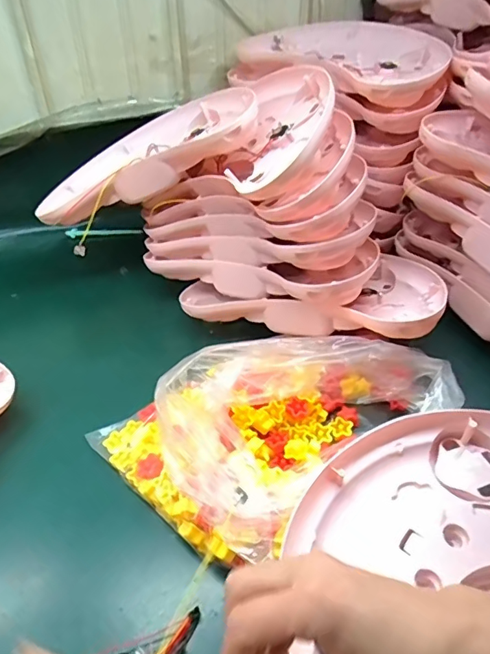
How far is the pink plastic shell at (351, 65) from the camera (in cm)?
75.1
